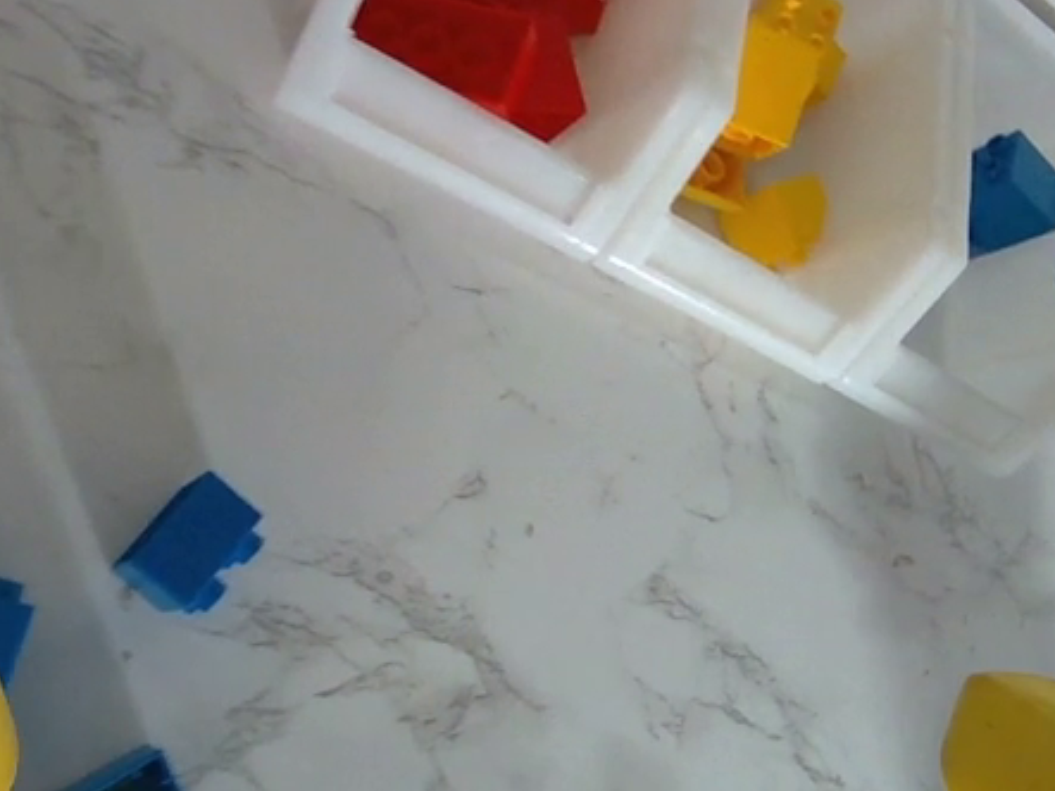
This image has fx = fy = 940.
Q1. Drag the blue brick located at (x=203, y=534) horizontally toward the nearest side edge of the frame. Which of its sides is at the back, left or right?
A1. right

Q2. Would taping a card over the right half of the image leave the blue brick located at (x=203, y=534) mostly uncovered?
A2. yes

